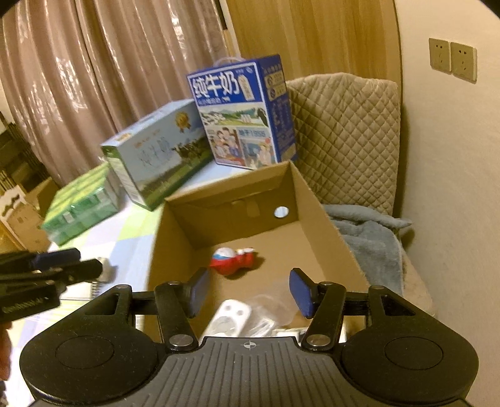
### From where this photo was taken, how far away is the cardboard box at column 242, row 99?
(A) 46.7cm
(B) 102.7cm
A

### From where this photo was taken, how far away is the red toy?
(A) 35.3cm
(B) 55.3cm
A

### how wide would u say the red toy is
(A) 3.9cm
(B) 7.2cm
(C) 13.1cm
A

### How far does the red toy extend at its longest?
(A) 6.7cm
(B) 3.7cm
A

